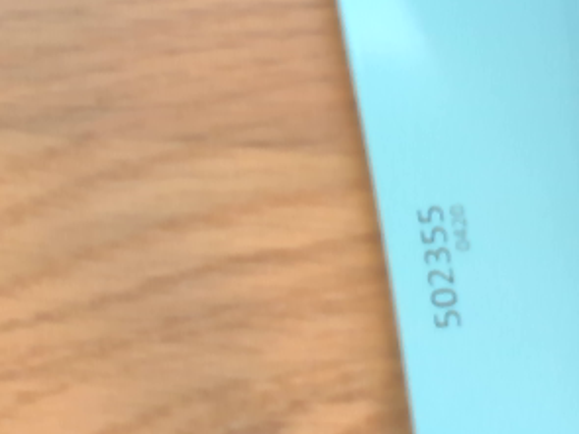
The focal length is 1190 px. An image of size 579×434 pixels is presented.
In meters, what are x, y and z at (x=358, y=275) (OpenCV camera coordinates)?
(0.008, 0.007, 0.148)

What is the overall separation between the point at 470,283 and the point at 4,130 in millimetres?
60

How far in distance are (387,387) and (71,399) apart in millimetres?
38

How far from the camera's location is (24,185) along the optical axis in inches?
5.71

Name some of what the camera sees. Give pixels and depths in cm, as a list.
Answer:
- serrated blade [495,87]: 14.7 cm

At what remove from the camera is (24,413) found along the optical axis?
0.469 ft

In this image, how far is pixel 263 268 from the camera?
0.15m

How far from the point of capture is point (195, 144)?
14.7 cm

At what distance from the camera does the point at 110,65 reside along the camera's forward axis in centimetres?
14.7

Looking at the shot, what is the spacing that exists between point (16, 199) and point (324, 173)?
0.125ft

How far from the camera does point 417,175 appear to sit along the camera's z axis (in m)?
0.14

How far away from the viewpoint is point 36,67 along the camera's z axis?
0.479 feet

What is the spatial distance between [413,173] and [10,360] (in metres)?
0.05

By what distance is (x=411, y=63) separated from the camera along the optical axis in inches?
5.77

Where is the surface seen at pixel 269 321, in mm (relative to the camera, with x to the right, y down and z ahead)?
(-2, 13, 146)
